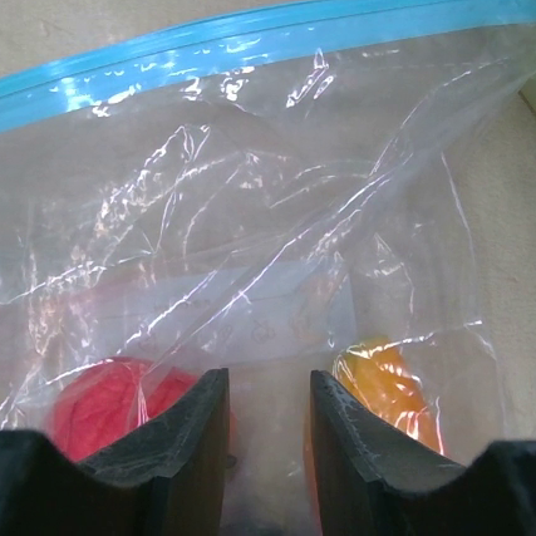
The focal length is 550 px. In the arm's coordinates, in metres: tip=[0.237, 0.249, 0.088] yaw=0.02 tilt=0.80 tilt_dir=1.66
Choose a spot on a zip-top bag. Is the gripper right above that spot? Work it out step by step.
Zip-top bag: pixel (214, 222)
Going straight down, the gripper lands at: (282, 340)
Gap right in the picture: about -0.029 m
Gap up in the picture: about 0.050 m
Picture right, in the arm's axes = (cos(yaw), sin(yaw)) = (cos(0.02), sin(0.02)) = (1.000, 0.020)
Picture up, in the arm's axes = (-sin(yaw), cos(yaw)) = (-0.020, 1.000)
Move = gap right * picture right + gap up * picture up = -0.029 * (1.000, 0.020) + 0.050 * (-0.020, 1.000) = (-0.030, 0.049) m
New position = tip + move = (0.237, 0.249) + (-0.030, 0.049) = (0.207, 0.298) m
Length of the move = sqrt((-0.030)^2 + 0.049^2) = 0.057 m
Lined up (within 0.02 m)? 0.057 >= 0.02, so no
